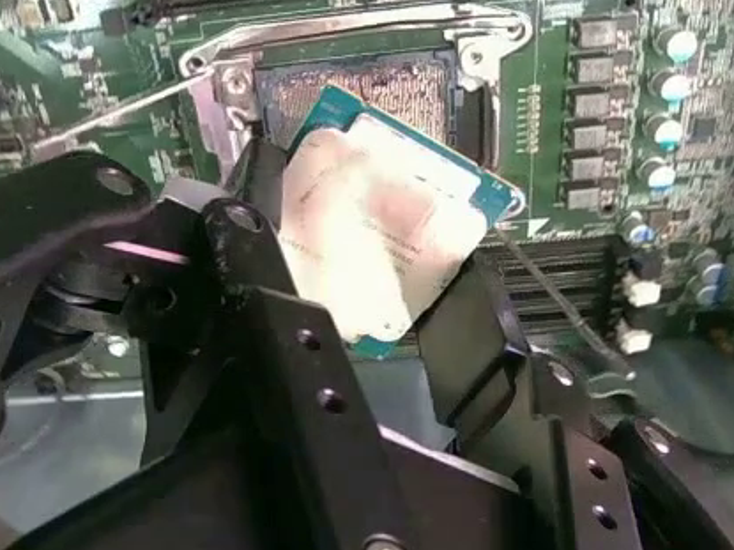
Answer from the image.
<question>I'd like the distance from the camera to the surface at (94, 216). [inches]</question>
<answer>Around 3.7 inches</answer>
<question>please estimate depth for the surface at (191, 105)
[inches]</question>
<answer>Around 8.4 inches</answer>
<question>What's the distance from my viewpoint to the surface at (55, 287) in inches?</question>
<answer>Around 3.9 inches</answer>
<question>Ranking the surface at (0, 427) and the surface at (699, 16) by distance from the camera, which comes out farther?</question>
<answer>The surface at (699, 16)</answer>
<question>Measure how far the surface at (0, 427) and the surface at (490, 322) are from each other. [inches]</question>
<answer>Around 3.8 inches</answer>
